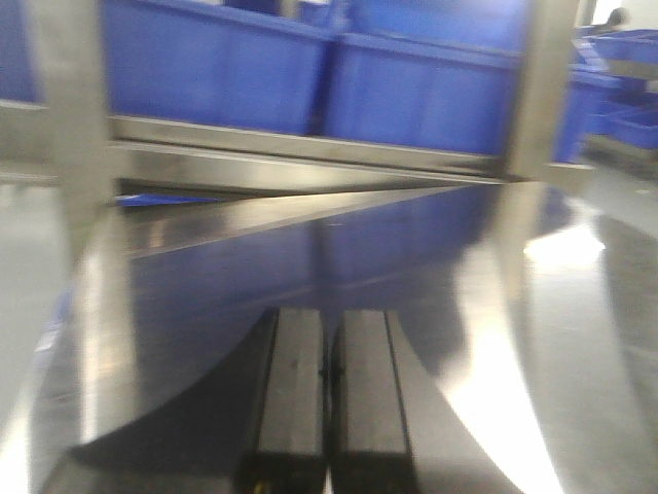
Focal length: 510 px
In three-dimensional space, how far apart are the spot at pixel x=85, y=46 and the spot at pixel x=210, y=56, in millimetres? Leave out the unit.
152
Is the spot at pixel x=210, y=56 in excess of 300 mm from the lens? Return a boolean.
true
Could you estimate how far the spot at pixel x=85, y=46 is from the camera, in millimetres? Leave out the unit.
578
Which lies at the greater depth: the spot at pixel x=224, y=102 or the spot at pixel x=181, y=300?
spot at pixel x=224, y=102
